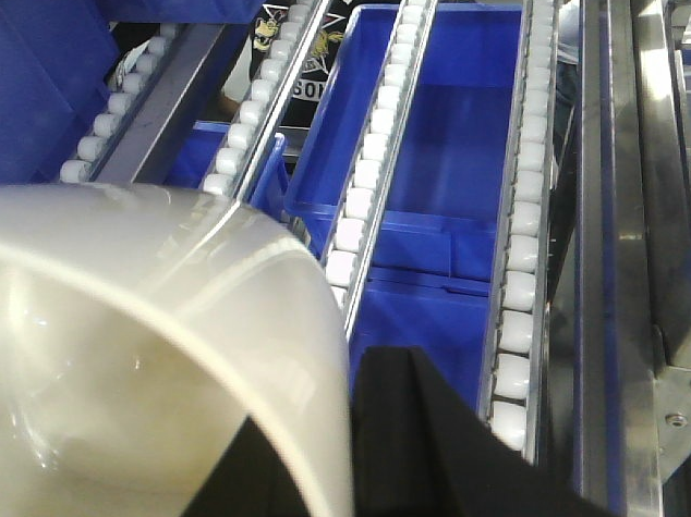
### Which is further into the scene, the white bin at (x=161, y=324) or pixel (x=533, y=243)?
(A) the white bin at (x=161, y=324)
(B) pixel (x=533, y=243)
B

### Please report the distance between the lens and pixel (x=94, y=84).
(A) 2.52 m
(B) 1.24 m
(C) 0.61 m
C

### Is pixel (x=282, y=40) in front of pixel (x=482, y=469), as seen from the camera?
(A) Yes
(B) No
B

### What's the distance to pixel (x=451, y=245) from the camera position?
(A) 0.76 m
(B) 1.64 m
A

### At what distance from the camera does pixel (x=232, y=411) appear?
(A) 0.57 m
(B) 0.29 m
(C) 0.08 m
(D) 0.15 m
D

